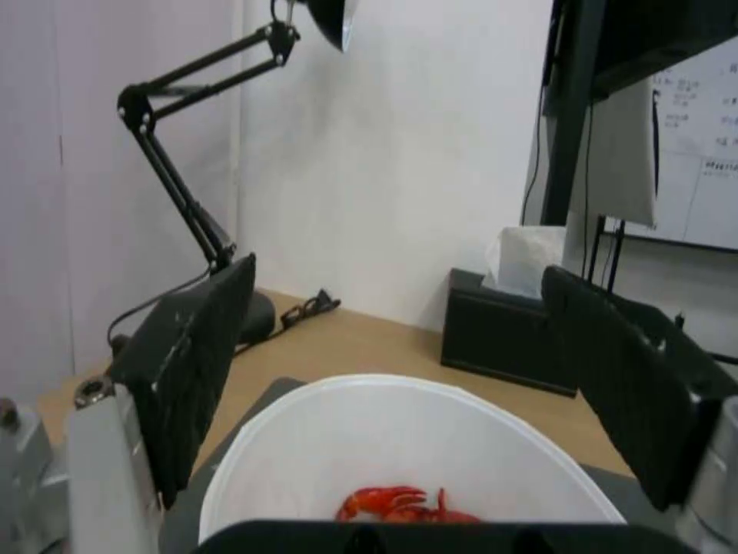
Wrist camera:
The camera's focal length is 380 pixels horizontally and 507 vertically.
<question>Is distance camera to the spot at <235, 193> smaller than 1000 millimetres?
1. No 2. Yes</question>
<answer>2</answer>
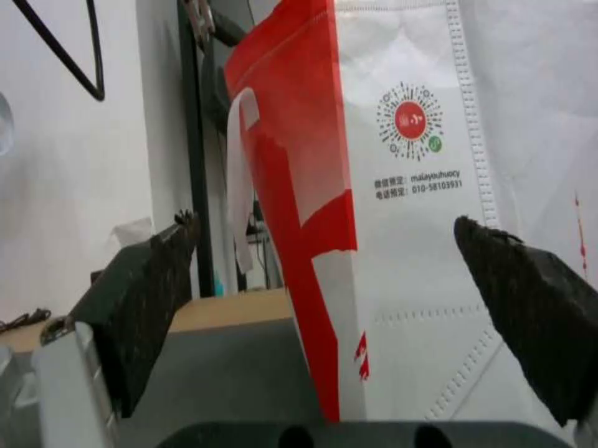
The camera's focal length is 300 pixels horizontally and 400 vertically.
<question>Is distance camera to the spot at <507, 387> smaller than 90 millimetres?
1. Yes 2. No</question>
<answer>2</answer>
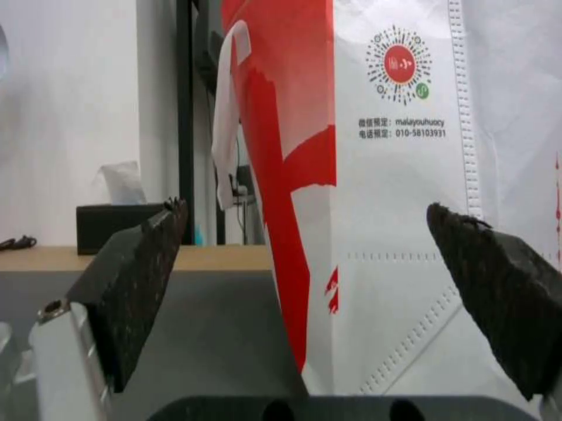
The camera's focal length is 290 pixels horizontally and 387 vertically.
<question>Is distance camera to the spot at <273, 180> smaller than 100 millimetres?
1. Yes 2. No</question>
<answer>2</answer>
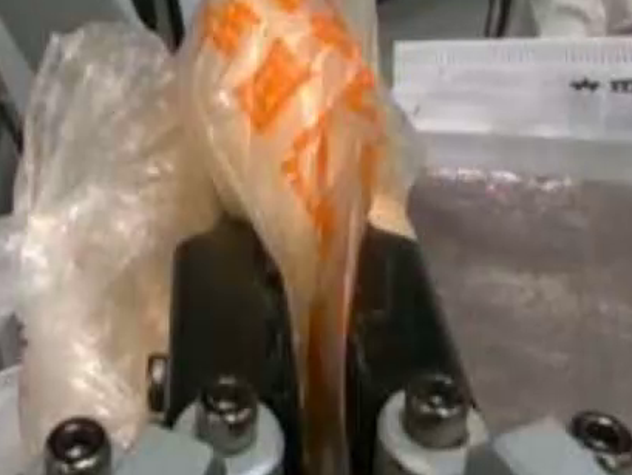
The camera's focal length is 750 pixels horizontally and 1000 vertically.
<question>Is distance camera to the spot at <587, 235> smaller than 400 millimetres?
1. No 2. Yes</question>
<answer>2</answer>
